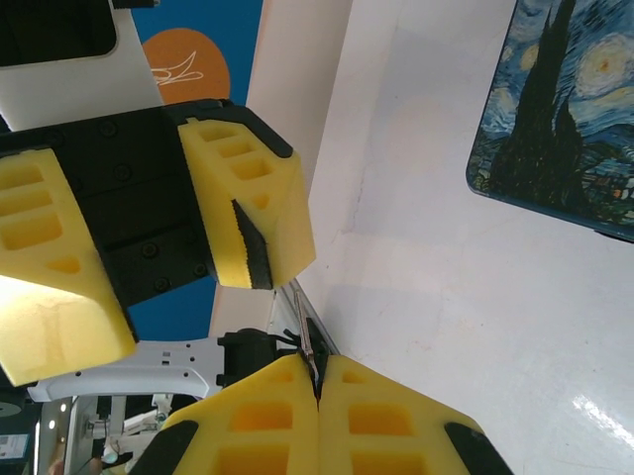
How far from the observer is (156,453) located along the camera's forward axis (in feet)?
0.181

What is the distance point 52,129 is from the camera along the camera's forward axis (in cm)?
11.9

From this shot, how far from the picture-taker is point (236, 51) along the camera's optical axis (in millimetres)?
664

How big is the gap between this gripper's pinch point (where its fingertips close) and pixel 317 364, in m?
0.011

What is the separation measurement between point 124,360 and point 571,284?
1.398 feet

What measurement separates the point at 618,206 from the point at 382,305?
29.9 cm

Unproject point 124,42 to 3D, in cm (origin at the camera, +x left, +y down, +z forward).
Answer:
(6.3, -6.4, 12.6)

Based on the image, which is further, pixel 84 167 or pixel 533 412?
pixel 533 412

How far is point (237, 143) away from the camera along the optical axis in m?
0.114

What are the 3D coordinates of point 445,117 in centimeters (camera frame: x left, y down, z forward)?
(-12.1, -11.2, 36.0)

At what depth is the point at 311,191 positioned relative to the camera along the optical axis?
700 mm

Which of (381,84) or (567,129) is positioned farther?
(381,84)

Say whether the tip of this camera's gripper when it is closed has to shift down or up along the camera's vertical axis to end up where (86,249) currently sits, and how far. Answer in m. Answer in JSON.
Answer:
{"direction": "up", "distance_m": 0.031}

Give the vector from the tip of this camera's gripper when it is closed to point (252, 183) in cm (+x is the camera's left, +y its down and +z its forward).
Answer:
(1.7, -4.7, 0.4)

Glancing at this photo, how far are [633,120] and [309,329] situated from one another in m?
0.527

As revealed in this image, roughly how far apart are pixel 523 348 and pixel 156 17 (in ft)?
2.233

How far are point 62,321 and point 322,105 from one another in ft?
2.347

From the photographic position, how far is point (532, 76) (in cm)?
18.1

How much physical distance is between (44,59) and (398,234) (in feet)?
1.132

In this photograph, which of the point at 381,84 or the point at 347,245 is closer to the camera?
the point at 381,84

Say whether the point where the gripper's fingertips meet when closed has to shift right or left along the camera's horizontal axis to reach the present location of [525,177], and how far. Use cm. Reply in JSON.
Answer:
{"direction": "right", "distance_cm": 9.6}

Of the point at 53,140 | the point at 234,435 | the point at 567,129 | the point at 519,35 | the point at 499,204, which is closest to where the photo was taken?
the point at 234,435

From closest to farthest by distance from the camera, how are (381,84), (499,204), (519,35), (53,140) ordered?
1. (53,140)
2. (519,35)
3. (499,204)
4. (381,84)

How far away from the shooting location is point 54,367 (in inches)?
3.02

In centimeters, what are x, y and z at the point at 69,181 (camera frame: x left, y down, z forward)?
(7.9, -1.8, 12.5)

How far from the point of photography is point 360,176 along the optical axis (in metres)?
0.516

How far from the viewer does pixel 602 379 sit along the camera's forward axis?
0.674 ft
